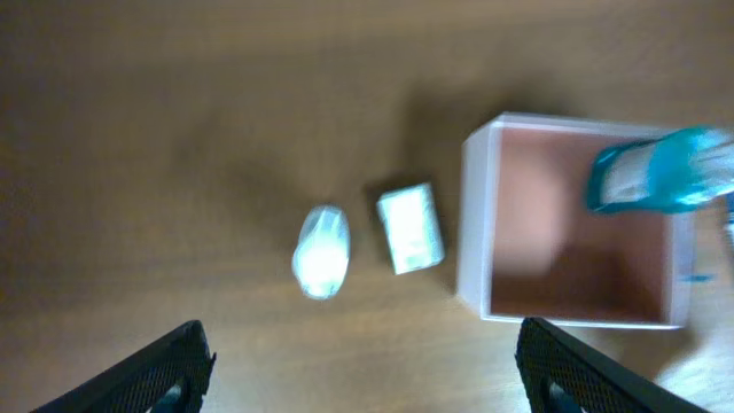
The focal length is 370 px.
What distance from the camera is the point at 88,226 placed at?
427mm

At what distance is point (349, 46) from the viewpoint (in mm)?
444

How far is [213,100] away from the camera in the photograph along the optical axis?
436 mm

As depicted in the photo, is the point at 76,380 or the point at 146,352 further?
the point at 76,380

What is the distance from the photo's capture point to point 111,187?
0.429 m

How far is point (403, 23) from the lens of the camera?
44.7cm

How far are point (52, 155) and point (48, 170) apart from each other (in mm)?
18

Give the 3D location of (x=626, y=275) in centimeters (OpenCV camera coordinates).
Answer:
(29.3, 7.8, 41.9)

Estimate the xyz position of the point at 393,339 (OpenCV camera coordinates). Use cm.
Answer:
(2.9, 15.5, 43.7)

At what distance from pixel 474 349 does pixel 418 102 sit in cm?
30.1

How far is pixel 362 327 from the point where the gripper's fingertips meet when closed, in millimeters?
357

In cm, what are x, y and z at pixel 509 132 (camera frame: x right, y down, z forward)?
(15.5, -8.2, 40.9)

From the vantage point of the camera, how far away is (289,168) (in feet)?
1.434

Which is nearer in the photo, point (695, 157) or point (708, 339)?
point (695, 157)

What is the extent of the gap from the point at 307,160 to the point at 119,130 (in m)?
0.222

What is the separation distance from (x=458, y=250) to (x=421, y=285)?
60 mm

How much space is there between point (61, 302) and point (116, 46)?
0.304 m

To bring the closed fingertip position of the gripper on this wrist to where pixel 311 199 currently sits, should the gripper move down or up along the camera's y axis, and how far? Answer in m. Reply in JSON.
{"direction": "up", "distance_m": 0.043}

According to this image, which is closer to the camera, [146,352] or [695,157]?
[146,352]

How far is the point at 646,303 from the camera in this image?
1.274 ft

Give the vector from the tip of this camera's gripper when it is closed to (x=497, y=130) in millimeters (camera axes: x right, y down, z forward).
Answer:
(123, -107, 259)

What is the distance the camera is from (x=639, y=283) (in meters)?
0.400

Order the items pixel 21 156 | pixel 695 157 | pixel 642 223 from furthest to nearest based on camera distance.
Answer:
pixel 21 156
pixel 642 223
pixel 695 157

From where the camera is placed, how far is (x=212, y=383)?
42.7 centimetres

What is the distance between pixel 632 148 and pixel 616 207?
6.4 cm

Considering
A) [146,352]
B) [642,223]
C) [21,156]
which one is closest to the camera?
[146,352]

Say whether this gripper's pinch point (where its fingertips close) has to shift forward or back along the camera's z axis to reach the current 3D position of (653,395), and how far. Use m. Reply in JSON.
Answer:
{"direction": "back", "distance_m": 0.037}
